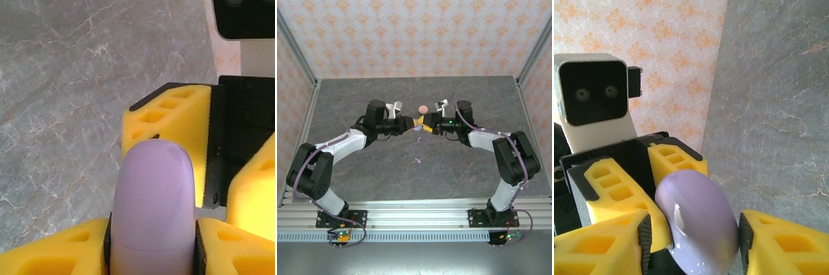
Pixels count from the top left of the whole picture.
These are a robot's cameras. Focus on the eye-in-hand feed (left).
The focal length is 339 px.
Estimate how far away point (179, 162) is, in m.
0.083
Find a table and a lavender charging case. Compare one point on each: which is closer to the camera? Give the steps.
Table: at (24, 14), depth ≈ 26.6 cm
Lavender charging case: at (150, 212), depth ≈ 7.4 cm
Comparison: 7.4 < 26.6
Closer to the camera: lavender charging case
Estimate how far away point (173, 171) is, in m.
0.080
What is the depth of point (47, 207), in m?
0.267
